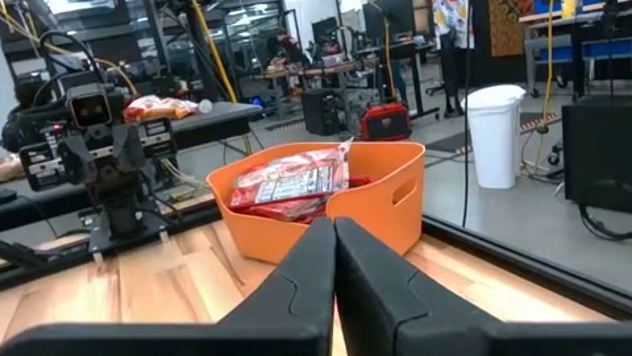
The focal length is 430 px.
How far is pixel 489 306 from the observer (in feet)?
1.371

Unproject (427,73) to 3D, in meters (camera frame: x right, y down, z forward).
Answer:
(1.483, -1.403, 5.704)

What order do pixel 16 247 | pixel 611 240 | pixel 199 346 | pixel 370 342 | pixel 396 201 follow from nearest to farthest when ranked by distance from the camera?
pixel 199 346 → pixel 370 342 → pixel 396 201 → pixel 16 247 → pixel 611 240

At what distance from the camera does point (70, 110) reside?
0.520m

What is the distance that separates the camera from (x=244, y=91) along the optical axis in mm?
5382

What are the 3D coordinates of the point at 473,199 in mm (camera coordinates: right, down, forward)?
(990, 135, 2739)

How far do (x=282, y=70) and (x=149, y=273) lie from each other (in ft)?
15.767

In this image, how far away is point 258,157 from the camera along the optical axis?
26.41 inches

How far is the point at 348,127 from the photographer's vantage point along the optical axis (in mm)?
4872

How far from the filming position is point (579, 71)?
3006 millimetres

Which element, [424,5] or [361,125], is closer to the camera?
[361,125]

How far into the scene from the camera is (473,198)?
2761mm

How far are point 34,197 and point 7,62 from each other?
14.535 ft

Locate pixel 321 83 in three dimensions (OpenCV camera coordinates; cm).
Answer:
(6.7, -113.1, 507.9)

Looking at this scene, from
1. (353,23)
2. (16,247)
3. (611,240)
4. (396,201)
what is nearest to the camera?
(396,201)

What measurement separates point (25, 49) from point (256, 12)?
2593mm

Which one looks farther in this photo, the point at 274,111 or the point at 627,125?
the point at 274,111

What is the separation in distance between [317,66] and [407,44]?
1050 millimetres

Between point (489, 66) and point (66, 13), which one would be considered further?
point (489, 66)

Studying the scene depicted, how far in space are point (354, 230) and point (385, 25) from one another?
4797 mm

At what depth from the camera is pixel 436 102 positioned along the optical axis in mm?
5266

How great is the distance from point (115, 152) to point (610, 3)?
109.53 inches

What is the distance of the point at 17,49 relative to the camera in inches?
167.44
